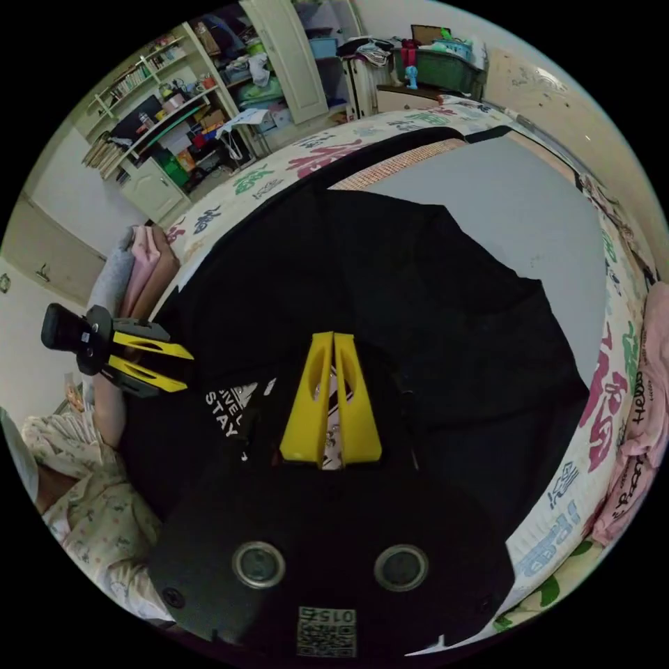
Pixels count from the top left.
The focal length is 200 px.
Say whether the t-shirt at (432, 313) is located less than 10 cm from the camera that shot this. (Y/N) N
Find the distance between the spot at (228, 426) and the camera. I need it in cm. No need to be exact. 18 cm
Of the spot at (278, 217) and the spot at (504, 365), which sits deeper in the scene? the spot at (278, 217)
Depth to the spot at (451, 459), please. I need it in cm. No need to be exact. 13 cm
